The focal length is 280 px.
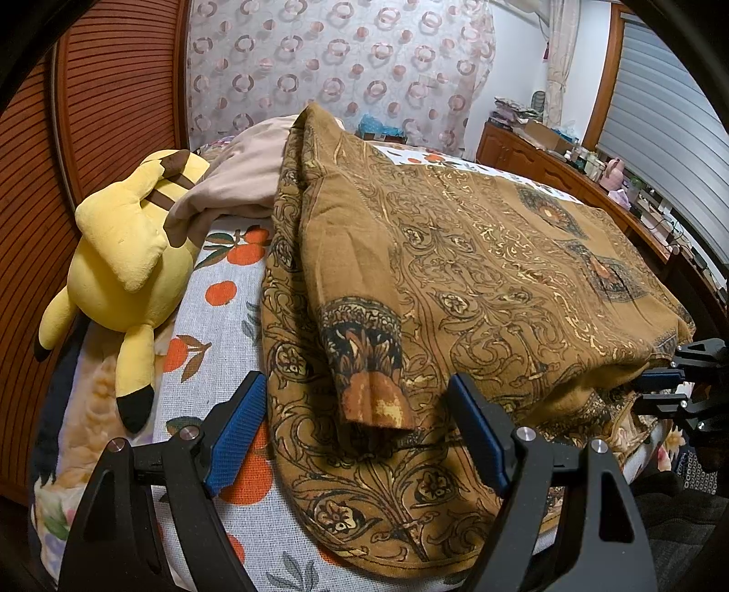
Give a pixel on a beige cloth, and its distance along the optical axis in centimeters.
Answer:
[236, 182], 19.1 centimeters

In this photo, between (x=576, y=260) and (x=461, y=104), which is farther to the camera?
(x=461, y=104)

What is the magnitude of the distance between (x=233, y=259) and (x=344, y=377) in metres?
0.129

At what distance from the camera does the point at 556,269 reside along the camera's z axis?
0.651ft

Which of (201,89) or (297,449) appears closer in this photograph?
(297,449)

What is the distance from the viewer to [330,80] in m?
1.508

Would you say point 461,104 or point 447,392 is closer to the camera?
point 447,392

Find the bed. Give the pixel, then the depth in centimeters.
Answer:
(218, 292), 15.4 centimeters

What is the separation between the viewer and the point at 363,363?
92 millimetres

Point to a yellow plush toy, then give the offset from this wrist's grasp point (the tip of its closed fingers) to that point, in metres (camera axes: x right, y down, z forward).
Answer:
(122, 273), offset (-0.302, -0.076, 0.137)

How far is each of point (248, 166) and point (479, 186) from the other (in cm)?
26.8

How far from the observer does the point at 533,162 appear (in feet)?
4.751

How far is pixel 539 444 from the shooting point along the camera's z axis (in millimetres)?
64

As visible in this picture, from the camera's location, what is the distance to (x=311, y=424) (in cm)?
10.4

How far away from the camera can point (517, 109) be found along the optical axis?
146.5 cm

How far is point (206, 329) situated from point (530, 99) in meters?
2.864

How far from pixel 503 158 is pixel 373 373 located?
2307 millimetres

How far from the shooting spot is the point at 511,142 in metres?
1.612

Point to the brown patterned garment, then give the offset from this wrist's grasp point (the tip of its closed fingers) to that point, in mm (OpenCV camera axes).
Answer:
(456, 255), offset (70, -70, 58)

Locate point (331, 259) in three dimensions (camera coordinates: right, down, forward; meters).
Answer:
(-0.011, -0.019, 0.116)

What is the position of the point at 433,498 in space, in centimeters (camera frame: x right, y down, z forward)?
(3.0, 7.8, 9.1)
